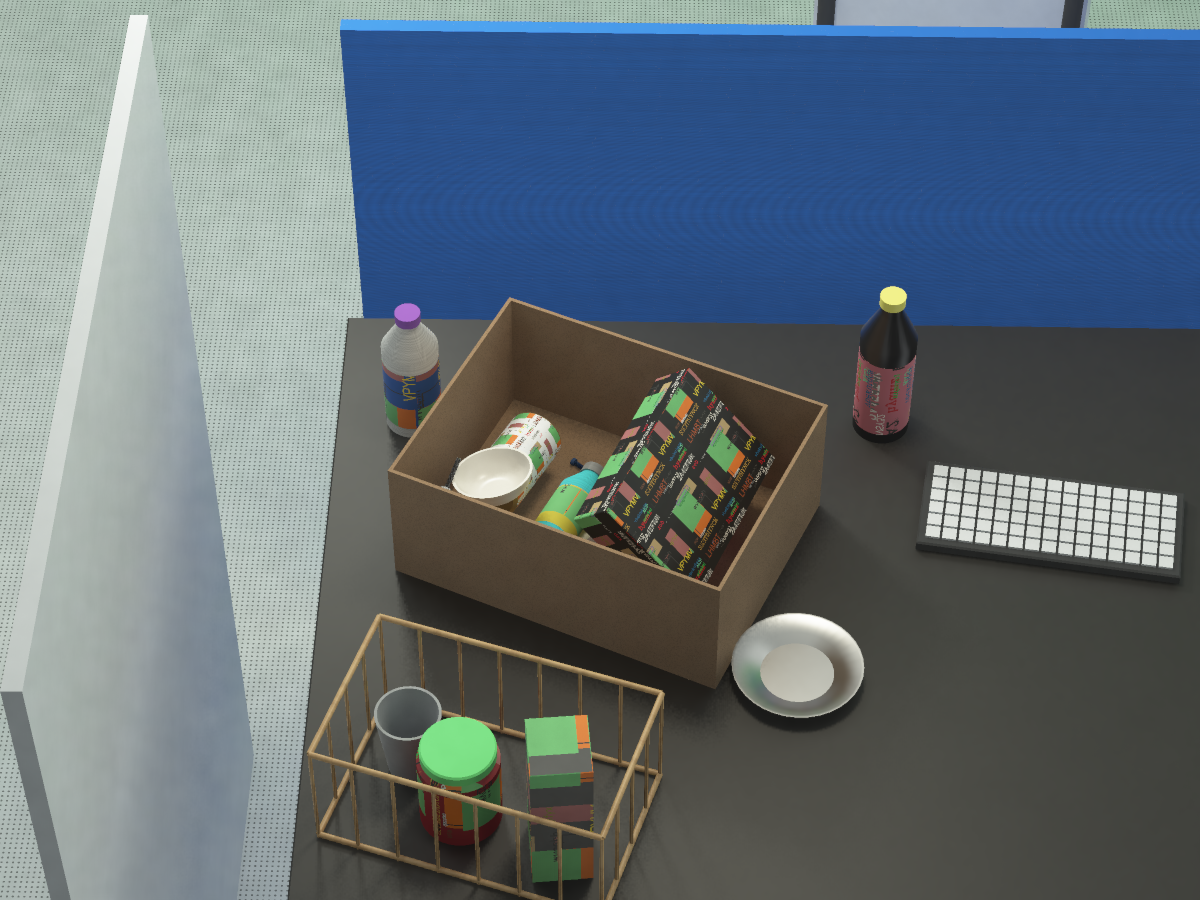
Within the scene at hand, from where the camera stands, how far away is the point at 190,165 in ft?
17.128

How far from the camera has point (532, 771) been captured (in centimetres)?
296.9

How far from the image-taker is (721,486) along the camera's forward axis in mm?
3327

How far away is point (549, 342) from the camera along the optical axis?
3.465 m

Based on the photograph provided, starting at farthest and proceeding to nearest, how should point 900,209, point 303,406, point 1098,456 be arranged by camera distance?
point 303,406 → point 900,209 → point 1098,456

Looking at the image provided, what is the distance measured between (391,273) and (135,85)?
2.405 feet

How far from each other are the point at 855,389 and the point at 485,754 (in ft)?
2.353

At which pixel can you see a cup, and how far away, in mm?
(405, 726), 3199 mm

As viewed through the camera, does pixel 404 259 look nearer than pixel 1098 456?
No

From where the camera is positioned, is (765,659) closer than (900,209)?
Yes

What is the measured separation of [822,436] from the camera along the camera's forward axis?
3358mm

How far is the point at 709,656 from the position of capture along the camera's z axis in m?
3.239

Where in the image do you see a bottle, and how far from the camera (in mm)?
(885, 371), 3432 mm

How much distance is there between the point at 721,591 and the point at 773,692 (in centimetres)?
17.3

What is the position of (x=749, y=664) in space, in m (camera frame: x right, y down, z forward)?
(0.166, 0.238, 3.286)

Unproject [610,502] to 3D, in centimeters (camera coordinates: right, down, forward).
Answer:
(1.1, 5.7, 322.0)

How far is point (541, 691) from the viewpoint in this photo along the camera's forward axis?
3.156m

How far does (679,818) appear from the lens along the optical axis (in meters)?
3.159

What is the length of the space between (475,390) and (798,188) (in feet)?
1.986
